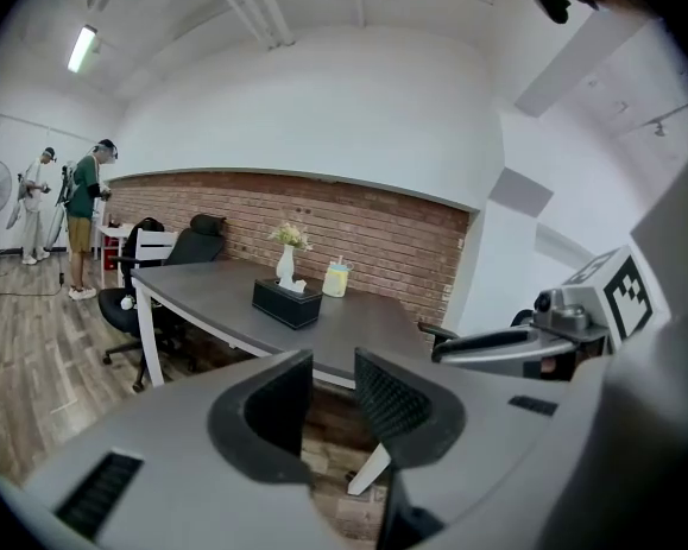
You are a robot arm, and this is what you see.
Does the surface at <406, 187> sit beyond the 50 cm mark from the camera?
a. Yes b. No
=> a
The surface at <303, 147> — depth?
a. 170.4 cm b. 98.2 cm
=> b
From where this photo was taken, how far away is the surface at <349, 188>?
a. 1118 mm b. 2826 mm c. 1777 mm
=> a
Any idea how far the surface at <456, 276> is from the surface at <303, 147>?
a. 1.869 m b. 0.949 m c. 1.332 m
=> c
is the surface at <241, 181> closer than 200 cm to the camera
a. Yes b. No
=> a
